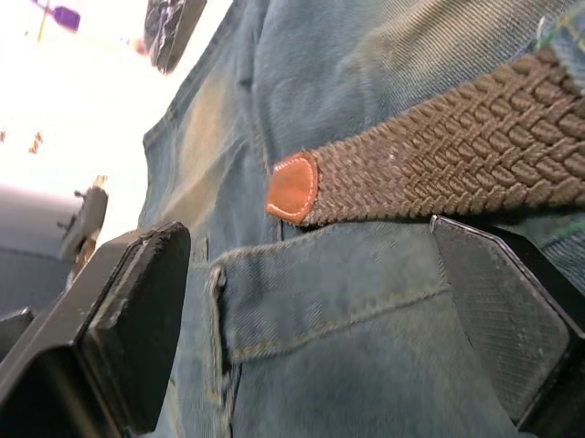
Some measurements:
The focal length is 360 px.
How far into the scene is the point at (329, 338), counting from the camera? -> 11.9 cm from the camera.
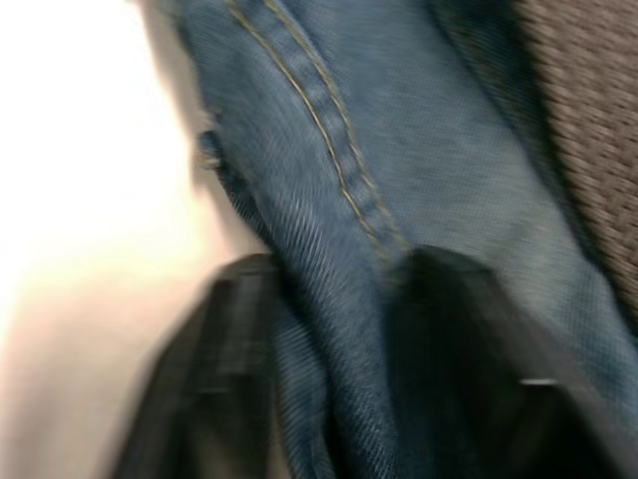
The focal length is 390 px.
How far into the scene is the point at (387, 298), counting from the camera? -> 9.7 cm from the camera.
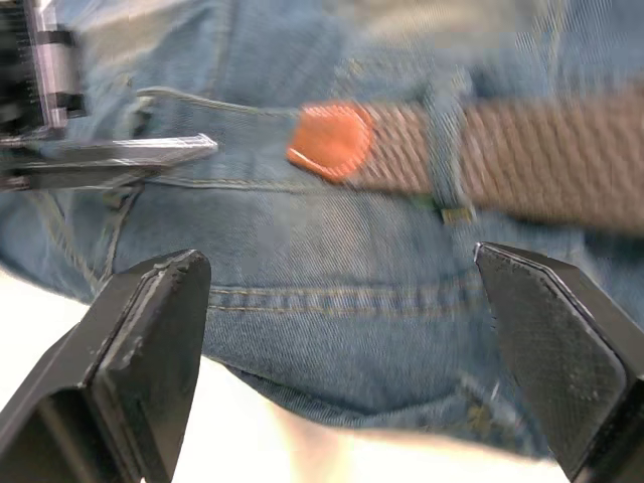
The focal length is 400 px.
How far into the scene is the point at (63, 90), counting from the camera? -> 14.3 cm from the camera.
